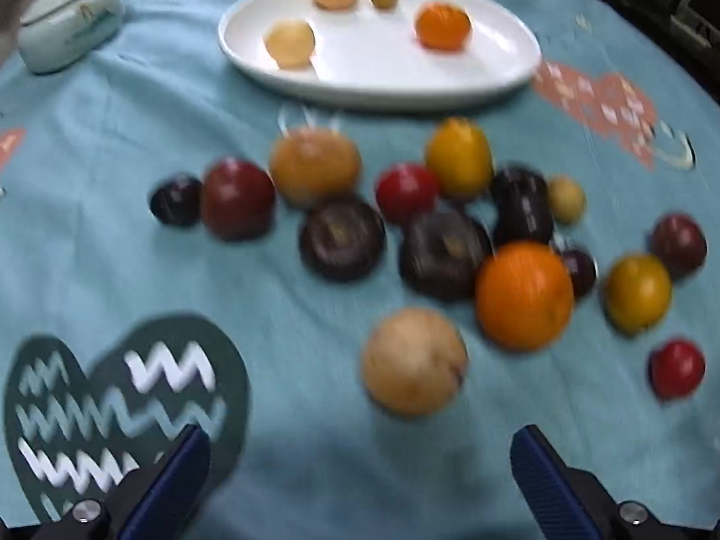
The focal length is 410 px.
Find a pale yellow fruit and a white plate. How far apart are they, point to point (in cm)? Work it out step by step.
Pale yellow fruit: at (416, 359), depth ~ 13.9 cm
White plate: at (367, 65), depth ~ 26.0 cm
Difference in the image plane ~ 20.1 cm
Depth difference = 26.0 - 13.9 = 12.1 cm
Straight-line distance = sqrt(difference in the image plane**2 + depth difference**2) = sqrt(20.1**2 + 12.1**2) = 23.5 cm
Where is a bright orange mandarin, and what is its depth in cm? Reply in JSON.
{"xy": [525, 300], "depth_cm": 14.7}
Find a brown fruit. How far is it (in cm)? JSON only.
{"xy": [313, 166], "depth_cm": 17.6}
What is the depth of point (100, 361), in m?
0.159
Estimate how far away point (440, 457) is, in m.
0.151
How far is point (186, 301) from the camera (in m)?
0.177
